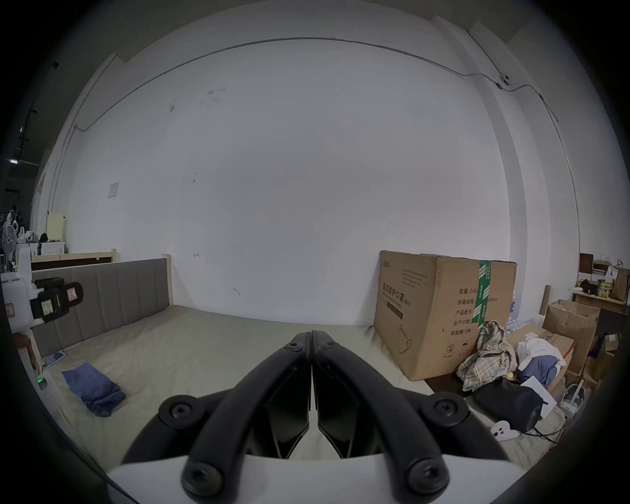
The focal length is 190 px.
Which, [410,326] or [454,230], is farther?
[454,230]

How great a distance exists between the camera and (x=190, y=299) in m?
1.166

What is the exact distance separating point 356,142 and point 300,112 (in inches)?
18.78

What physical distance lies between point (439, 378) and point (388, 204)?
3.336 feet

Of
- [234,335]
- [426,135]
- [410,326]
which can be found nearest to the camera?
[410,326]

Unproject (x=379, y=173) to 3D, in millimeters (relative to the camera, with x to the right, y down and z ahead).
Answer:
(428, -523, 1120)

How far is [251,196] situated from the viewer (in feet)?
3.741

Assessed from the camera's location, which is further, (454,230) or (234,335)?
(454,230)

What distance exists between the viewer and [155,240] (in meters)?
1.150

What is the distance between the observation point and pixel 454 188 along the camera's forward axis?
1109 millimetres

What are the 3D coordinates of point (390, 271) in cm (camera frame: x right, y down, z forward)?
(41.3, 10.5, 96.4)

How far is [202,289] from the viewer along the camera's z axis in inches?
45.82

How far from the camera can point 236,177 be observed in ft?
3.729

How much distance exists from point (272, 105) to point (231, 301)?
147.8 centimetres

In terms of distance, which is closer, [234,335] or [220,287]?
[234,335]

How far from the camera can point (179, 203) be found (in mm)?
1142

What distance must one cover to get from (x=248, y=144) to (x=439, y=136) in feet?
4.875

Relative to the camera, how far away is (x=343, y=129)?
1.111m

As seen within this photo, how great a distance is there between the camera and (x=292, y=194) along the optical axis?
1.137m

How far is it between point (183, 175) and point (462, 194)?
2.174 meters

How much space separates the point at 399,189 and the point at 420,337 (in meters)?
0.935

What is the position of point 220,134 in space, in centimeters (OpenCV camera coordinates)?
(-72.1, -90.5, 112.4)

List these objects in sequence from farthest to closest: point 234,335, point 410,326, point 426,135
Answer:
point 426,135, point 234,335, point 410,326
